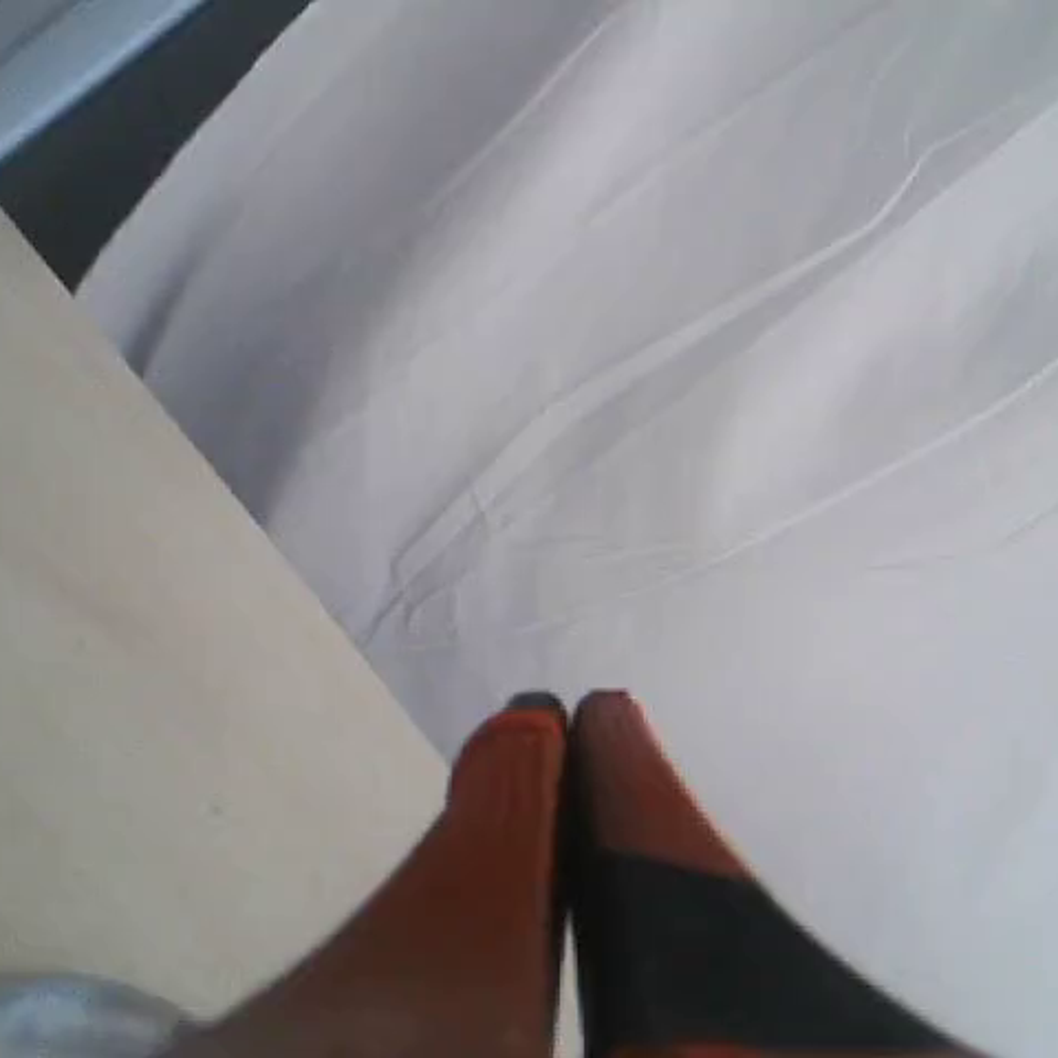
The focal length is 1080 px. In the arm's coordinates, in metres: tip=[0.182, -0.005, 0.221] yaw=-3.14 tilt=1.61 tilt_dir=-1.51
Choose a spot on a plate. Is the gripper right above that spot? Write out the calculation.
Plate: pixel (16, 1021)
Spot straight below the gripper: left of the picture
Gap right in the picture: about 0.059 m
Gap up in the picture: about 0.149 m
Picture right, in the arm's axes = (cos(yaw), sin(yaw)) = (cos(-3.14), sin(-3.14)) = (-1.000, -0.002)
Picture up, in the arm's axes = (-sin(yaw), cos(yaw)) = (0.002, -1.000)
Move = gap right * picture right + gap up * picture up = 0.059 * (-1.000, -0.002) + 0.149 * (0.002, -1.000) = (-0.059, -0.149) m
New position = tip + move = (0.182, -0.005) + (-0.059, -0.149) = (0.123, -0.154) m
Length of the move = sqrt((-0.059)^2 + (-0.149)^2) = 0.160 m
Lined up (within 0.02 m)? 0.160 >= 0.02, so no
